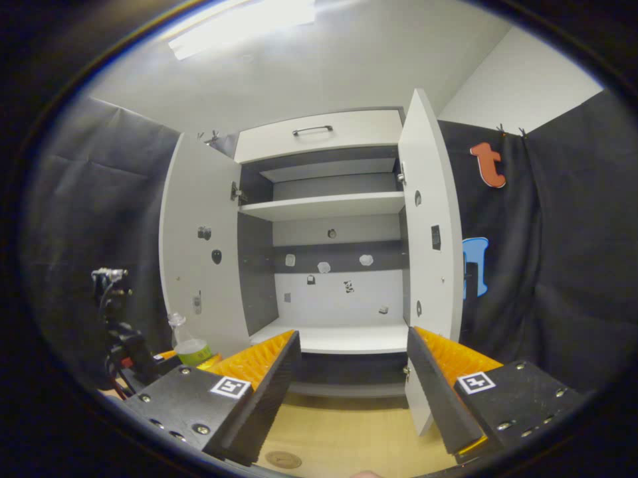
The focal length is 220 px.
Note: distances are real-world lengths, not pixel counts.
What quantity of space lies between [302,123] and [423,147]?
1.425 feet

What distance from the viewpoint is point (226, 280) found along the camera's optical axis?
1.712ft

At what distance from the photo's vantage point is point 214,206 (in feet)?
1.618

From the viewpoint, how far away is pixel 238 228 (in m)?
0.609

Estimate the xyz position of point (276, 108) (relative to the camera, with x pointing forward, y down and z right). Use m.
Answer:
(1.971, -1.671, -0.551)

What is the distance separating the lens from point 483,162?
740 mm

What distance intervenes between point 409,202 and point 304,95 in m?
2.144

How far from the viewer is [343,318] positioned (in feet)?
2.645

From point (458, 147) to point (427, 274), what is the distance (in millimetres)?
868

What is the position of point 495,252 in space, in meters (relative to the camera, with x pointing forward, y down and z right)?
(0.710, 0.065, 0.781)

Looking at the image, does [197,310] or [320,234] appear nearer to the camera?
[197,310]

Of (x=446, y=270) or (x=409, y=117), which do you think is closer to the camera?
(x=446, y=270)

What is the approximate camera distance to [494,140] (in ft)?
2.401

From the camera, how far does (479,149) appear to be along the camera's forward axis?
74.9 centimetres

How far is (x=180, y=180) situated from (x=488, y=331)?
1308mm

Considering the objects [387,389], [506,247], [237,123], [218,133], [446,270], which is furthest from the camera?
[237,123]

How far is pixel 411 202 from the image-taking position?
16.95 inches

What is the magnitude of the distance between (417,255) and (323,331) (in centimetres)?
49.2

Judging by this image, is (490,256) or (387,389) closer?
(387,389)

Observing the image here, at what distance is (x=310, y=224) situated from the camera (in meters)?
0.856

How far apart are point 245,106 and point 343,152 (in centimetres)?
212.3

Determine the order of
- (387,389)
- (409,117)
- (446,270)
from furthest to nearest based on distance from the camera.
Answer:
(387,389) → (409,117) → (446,270)

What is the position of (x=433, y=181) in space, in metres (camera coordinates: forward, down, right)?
(0.275, -0.100, 0.169)
